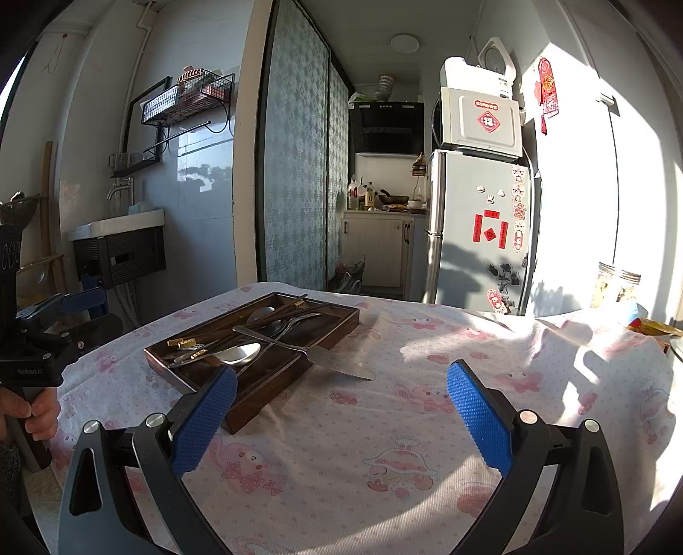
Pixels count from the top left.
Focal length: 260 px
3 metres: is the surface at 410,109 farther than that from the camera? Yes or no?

No

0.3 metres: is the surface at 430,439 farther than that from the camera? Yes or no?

No

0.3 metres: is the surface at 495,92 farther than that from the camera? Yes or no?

Yes

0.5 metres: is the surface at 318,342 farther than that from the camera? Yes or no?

No

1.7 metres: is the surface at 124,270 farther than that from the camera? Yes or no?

No

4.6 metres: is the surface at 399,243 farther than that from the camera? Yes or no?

No

